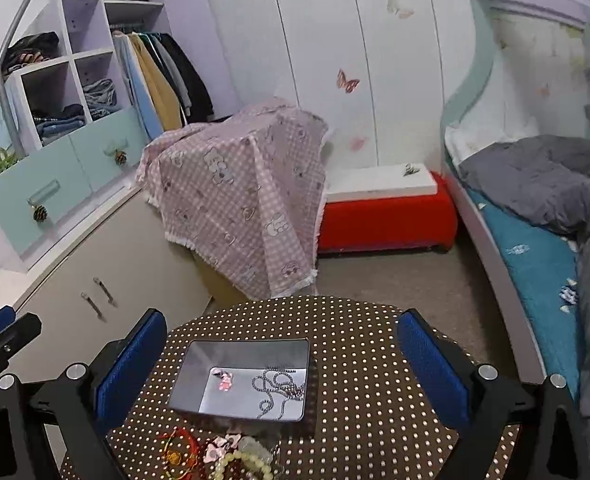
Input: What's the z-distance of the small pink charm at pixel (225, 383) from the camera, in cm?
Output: 25.6 cm
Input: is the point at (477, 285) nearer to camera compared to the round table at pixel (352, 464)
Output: Nope
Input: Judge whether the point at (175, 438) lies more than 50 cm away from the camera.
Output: Nope
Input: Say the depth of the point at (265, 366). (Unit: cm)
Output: 26.7 cm
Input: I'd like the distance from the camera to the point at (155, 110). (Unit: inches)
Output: 40.1 in
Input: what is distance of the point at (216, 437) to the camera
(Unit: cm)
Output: 26.1 cm
